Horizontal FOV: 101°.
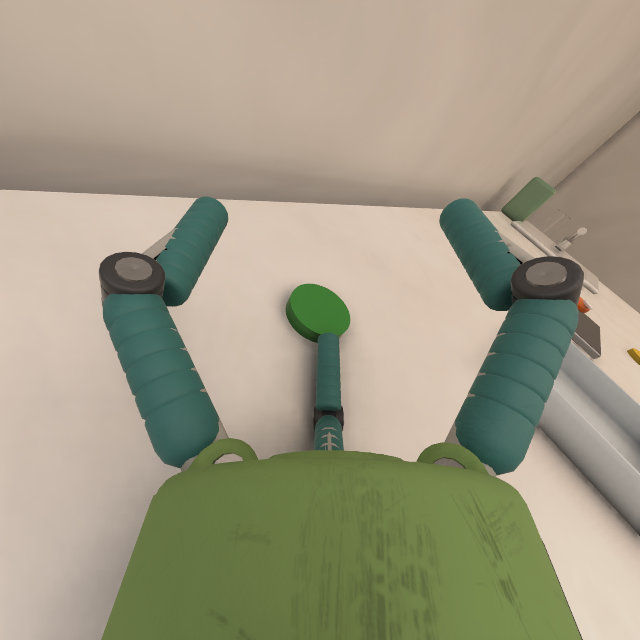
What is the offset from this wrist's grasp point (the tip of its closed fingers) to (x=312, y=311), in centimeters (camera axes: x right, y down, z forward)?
(-1.1, 1.9, 5.6)

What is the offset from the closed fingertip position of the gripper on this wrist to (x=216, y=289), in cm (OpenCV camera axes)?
(-7.3, 0.5, 4.3)

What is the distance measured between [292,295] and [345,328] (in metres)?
0.044

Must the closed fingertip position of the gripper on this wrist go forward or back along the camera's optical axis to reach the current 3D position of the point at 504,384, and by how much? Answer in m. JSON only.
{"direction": "back", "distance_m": 0.071}

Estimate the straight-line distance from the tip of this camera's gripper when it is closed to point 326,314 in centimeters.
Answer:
6.4

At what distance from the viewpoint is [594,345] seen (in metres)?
0.420

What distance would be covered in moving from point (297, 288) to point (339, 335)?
4.6cm

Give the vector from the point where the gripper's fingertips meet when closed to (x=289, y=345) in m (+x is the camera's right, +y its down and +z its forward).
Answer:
(-0.025, 0.041, 0.042)

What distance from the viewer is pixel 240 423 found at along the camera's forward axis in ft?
0.421

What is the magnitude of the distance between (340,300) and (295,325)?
4.7 cm

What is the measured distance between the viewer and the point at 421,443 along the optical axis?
169mm

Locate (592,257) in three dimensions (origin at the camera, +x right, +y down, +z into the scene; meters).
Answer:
(1.522, -0.349, 1.463)

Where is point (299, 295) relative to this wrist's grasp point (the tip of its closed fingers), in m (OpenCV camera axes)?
(-0.020, 0.007, 0.060)

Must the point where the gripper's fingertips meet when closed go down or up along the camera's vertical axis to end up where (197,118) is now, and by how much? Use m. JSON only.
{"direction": "up", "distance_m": 0.147}

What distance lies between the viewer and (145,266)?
0.068m

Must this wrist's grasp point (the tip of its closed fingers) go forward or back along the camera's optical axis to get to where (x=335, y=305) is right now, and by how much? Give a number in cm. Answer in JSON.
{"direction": "forward", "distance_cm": 7.1}

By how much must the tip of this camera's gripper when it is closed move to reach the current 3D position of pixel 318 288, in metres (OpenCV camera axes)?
(-0.007, 0.001, 0.074)

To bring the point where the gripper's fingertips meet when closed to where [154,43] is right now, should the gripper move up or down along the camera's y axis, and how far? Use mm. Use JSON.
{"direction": "up", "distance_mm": 160}

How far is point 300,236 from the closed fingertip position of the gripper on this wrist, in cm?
14.0

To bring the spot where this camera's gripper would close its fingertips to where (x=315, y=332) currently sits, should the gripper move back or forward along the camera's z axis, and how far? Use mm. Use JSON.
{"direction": "forward", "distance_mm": 46}
